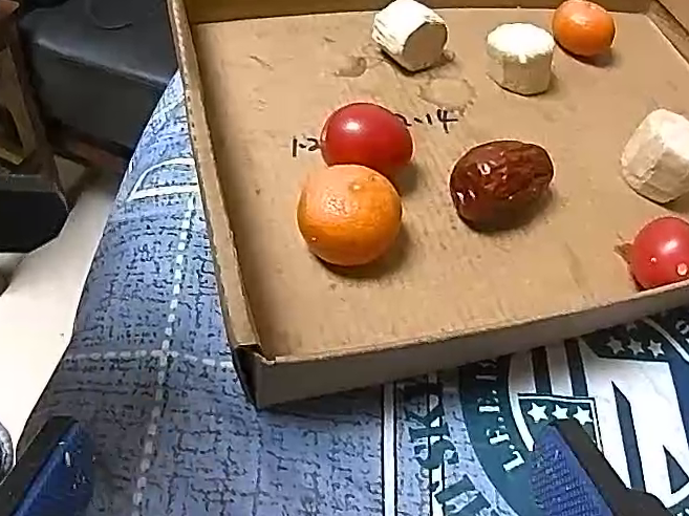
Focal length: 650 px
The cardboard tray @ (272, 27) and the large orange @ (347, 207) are one hundred thirty-eight millimetres apart.
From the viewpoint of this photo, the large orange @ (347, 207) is two hundred millimetres away.
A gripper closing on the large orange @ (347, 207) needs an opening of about thirty-three millimetres.
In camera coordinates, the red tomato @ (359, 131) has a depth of two hundred twenty millimetres.
